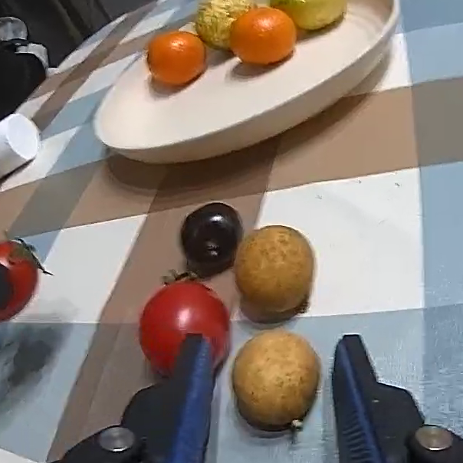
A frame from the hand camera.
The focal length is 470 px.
To have a horizontal scan of the image reach the red tomato at pixel [185, 309] before the rough brown round fruit at pixel [275, 261], should it begin at the right or left edge? Left.
With the photo rotated by two full turns, is the yellowish fruit at pixel [275, 378] to the right or left of the red tomato at pixel [185, 309]? Right.
